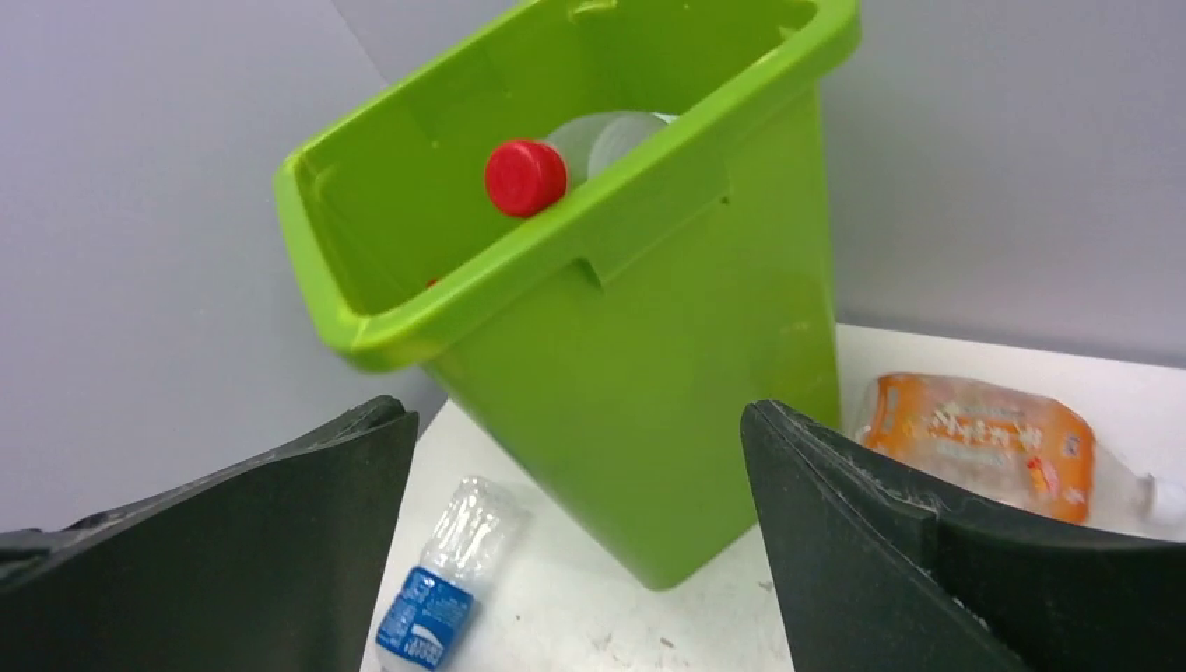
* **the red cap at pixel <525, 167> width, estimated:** 3.4 centimetres
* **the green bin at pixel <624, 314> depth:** 30.0 centimetres
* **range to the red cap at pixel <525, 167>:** 24.3 centimetres
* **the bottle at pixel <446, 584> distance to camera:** 53.8 centimetres
